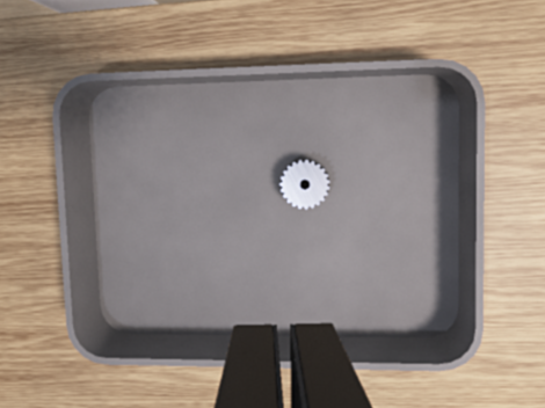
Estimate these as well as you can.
Q1. Looking at this photo, what's the depth of the gear @ [305, 192]?
A1. 40.4 cm

Q2. Tell me how far into the scene pixel [389, 262] sits, measured from the camera.
A2. 42.7 cm

Q3. Would you say pixel [20, 208] is behind pixel [544, 27], depth-wise, from the camera's view? (Y/N)
A3. Y

